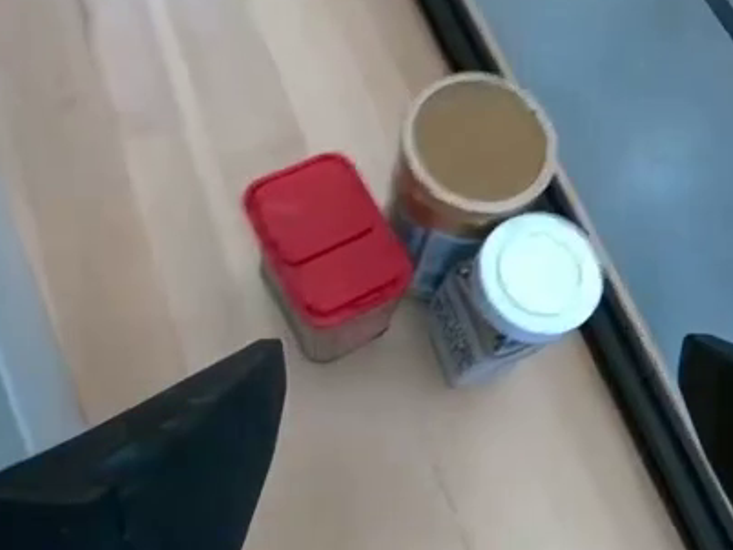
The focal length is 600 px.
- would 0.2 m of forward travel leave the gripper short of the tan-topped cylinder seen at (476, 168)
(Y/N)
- N.
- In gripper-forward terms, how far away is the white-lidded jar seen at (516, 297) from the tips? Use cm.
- 9 cm.
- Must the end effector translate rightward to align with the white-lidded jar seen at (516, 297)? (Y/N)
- Y.
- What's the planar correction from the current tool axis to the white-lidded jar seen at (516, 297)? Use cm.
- 2 cm to the right, then 2 cm down.
